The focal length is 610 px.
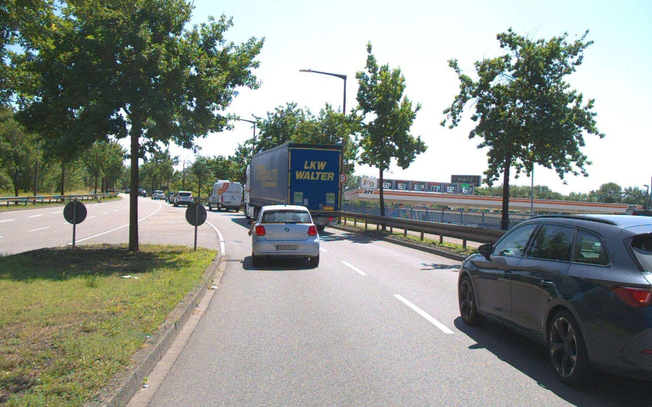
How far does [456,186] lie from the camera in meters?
62.0

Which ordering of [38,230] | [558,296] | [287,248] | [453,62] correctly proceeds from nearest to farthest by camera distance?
1. [558,296]
2. [287,248]
3. [453,62]
4. [38,230]

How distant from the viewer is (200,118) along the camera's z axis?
15.0 m

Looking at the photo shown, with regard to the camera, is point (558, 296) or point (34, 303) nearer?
point (558, 296)

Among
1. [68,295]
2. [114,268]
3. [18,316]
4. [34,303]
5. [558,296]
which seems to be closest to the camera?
[558,296]

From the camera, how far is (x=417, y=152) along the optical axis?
29.4 m

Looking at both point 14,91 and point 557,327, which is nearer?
point 557,327

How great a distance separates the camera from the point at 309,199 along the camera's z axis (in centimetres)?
2821

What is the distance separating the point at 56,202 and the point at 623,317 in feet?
208

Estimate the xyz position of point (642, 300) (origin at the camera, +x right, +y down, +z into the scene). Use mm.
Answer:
(2367, 694, 4543)

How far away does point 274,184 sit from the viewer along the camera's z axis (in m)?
31.9

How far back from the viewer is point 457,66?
1765 cm

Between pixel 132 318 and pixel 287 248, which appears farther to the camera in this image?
pixel 287 248

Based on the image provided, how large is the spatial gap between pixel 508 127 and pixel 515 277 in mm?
10761

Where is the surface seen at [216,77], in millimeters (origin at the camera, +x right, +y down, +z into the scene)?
(-2784, -3070, 15442)

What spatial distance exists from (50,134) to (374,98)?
16.5 m

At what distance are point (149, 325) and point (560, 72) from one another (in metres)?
14.1

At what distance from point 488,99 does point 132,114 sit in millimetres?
9967

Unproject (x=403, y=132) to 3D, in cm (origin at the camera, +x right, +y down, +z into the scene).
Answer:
(357, -312, 2795)

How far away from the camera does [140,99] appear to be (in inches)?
543

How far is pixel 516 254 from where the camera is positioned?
6933 millimetres

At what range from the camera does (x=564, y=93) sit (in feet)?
53.4

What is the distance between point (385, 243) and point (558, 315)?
17.4m
